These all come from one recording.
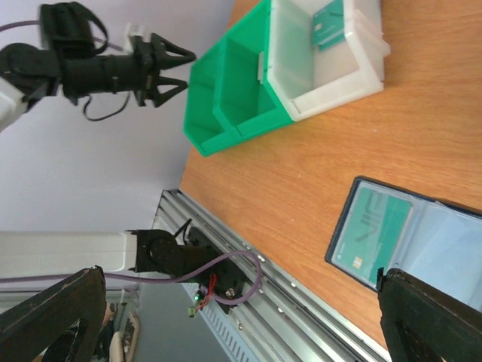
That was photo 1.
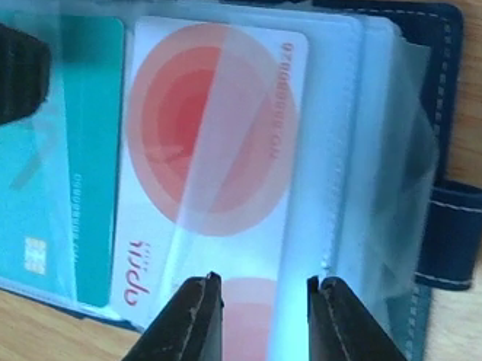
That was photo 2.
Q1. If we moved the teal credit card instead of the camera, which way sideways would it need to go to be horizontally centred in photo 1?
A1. left

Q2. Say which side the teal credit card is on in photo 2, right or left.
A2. left

